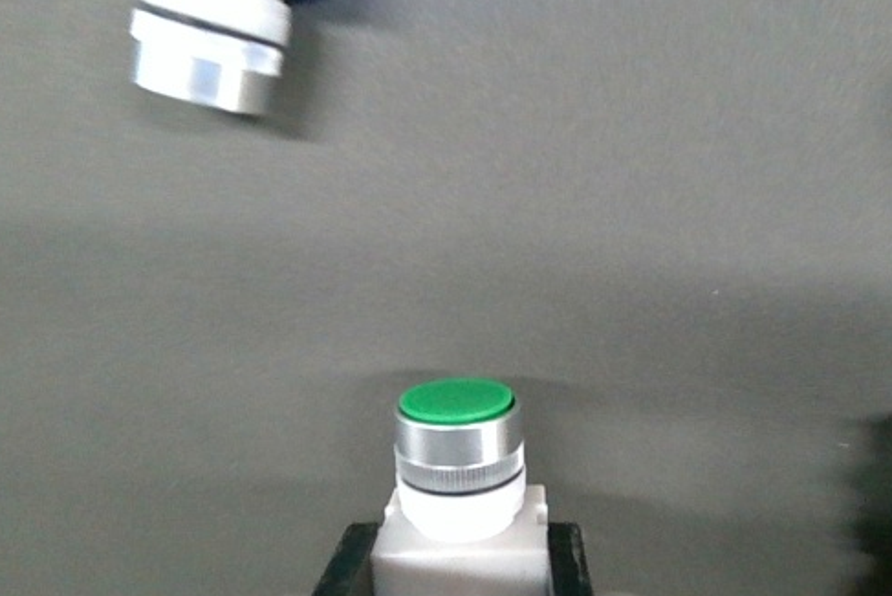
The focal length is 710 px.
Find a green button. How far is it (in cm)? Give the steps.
Pixel: (456, 400)
Edges: (400, 401), (513, 401)
Size in the image = 513 − 400 = 113 px
True size ≈ 2.4 cm
Distance from the camera = focal length × true size / size in the image = 710 × 2.4 / 113 = 15.1 cm
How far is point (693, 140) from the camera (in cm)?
16.3
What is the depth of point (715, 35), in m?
0.156
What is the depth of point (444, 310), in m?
0.176
